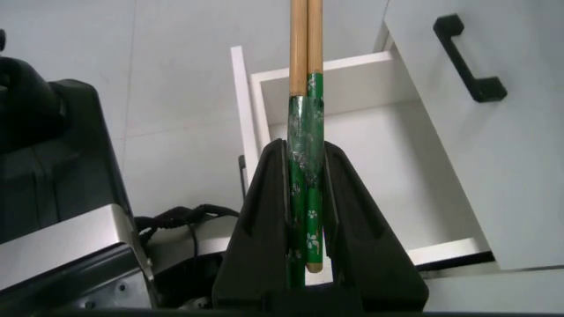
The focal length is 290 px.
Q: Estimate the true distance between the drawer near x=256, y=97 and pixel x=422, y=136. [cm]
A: 32.6
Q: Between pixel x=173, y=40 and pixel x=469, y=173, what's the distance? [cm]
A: 127.1
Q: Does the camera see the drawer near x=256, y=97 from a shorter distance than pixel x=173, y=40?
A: Yep.
